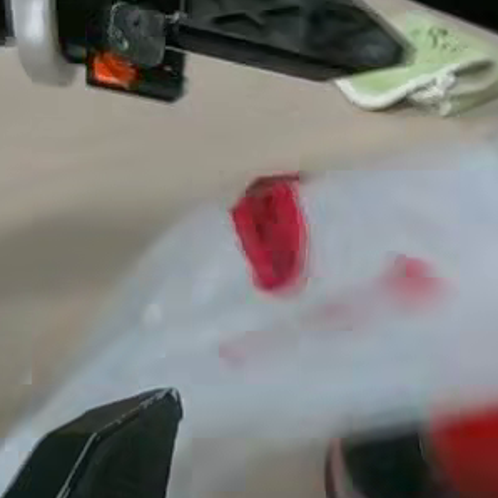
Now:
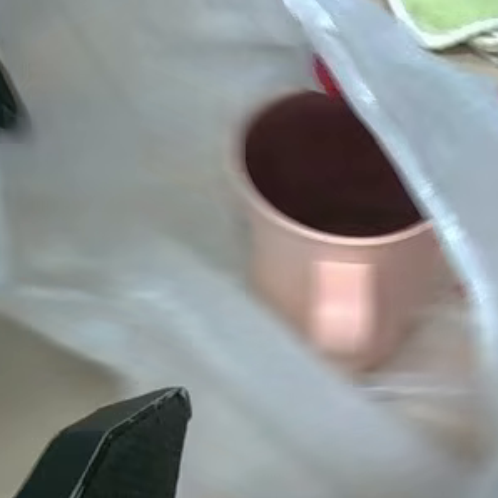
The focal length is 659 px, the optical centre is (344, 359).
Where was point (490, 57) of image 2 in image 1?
[429, 108]
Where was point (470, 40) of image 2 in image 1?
[408, 97]
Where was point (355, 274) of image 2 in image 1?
moved
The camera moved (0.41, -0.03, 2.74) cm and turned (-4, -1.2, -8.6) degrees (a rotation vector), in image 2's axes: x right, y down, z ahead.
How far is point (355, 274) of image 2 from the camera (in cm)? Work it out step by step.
Same point in image 1: it moved, so can't triangulate
Estimated depth ~ 20.9 cm
